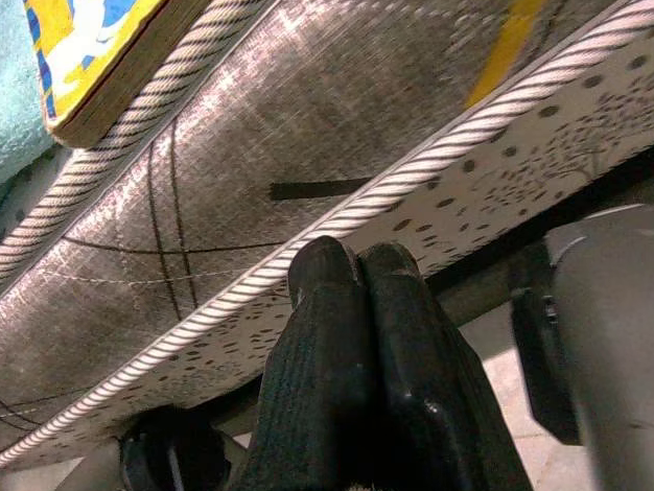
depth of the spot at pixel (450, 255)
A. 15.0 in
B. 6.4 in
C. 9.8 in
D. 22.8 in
C
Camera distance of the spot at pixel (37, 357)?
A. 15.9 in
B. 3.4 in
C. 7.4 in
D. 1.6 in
C
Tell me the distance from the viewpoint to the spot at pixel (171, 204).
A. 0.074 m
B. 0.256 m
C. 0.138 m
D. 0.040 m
C
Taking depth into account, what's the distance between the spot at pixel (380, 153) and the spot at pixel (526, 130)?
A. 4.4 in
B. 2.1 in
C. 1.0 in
B
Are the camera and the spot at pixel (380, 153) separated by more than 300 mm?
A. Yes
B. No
B
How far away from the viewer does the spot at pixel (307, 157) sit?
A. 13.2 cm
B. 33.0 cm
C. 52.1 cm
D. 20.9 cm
A
